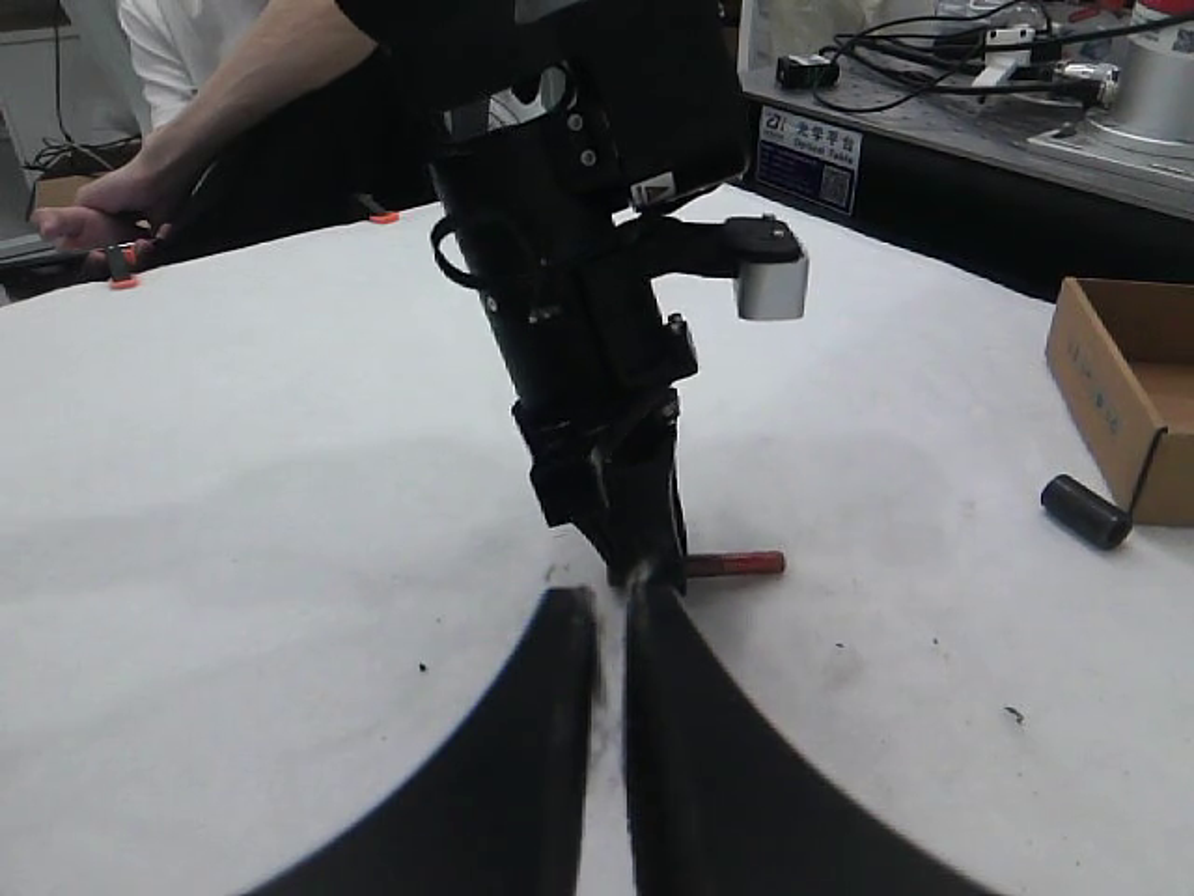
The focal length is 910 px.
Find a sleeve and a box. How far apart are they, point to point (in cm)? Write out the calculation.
Sleeve: pixel (168, 84), depth: about 107.1 cm
Box: pixel (1146, 409), depth: about 38.9 cm
Offset in the image plane: about 83.0 cm
Depth offset = 107.1 - 38.9 = 68.2 cm
Total distance = sqrt(offset in the image plane^2 + depth offset^2) = sqrt(83.0^2 + 68.2^2) = 107.4 cm
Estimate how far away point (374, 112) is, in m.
0.86
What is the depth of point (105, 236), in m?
0.85
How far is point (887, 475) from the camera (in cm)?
43.9
